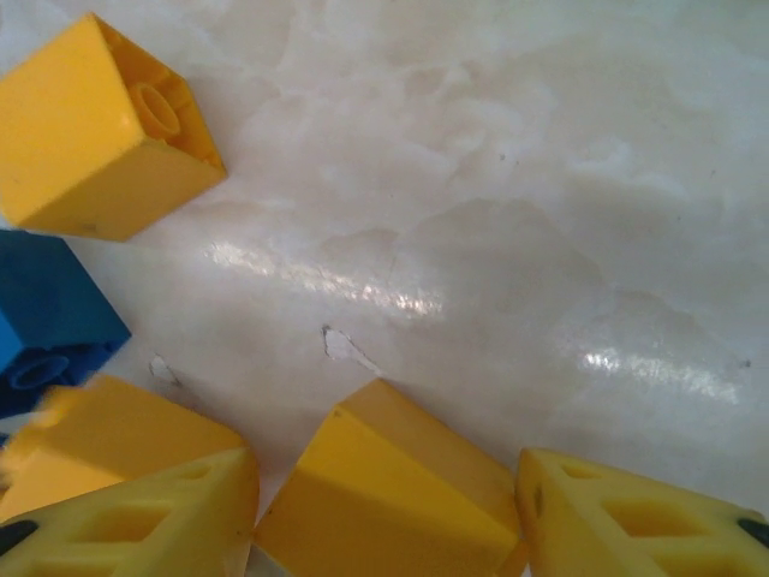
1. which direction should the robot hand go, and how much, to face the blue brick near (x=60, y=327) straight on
Left by 3.1 inches; up by 0.6 inches
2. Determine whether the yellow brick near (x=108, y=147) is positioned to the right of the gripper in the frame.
No
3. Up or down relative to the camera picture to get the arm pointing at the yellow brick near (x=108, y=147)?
Up
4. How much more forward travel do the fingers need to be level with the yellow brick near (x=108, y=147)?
1.3 inches
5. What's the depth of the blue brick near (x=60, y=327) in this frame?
4.5 inches
